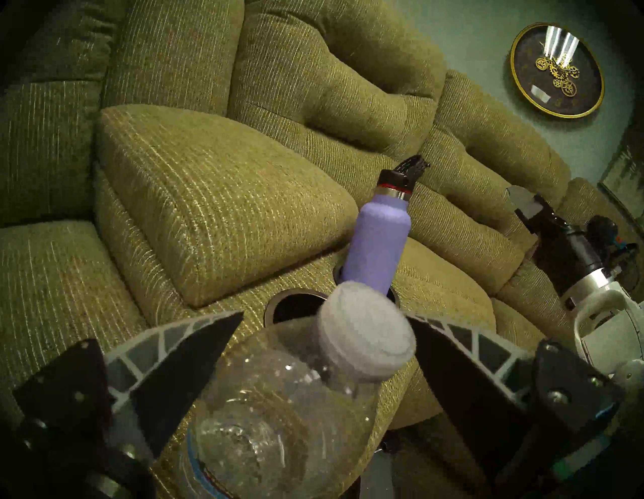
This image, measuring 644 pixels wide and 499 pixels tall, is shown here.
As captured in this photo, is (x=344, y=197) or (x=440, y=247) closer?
(x=344, y=197)

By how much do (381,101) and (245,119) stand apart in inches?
16.17

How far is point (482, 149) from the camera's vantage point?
34.45 inches

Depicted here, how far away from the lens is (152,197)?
20.1 centimetres

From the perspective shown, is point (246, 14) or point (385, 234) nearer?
point (385, 234)

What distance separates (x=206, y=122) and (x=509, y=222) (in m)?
1.088

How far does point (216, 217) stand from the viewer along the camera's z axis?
19.7cm

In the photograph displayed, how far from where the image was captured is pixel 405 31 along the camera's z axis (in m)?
0.618

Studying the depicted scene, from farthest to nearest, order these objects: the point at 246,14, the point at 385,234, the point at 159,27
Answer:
the point at 246,14, the point at 159,27, the point at 385,234

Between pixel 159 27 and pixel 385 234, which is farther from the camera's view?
pixel 159 27

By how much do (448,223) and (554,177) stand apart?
0.529 metres

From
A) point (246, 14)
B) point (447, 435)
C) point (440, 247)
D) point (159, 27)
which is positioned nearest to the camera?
point (159, 27)

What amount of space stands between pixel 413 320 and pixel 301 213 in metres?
0.201

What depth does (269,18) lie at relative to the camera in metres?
0.463

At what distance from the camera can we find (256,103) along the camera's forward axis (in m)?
0.529

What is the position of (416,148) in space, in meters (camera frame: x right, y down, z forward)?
(0.344, -0.356, 0.840)

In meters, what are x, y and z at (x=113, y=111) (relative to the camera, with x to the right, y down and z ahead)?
(-0.277, -0.183, 0.269)

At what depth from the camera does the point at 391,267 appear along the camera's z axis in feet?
1.079

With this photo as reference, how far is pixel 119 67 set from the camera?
0.321 metres

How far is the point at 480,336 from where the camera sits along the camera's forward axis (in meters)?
0.076

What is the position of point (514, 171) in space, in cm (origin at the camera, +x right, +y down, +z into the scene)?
(77.7, -30.8, 87.6)

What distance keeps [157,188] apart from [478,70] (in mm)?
1790

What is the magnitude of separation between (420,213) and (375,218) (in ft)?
2.222
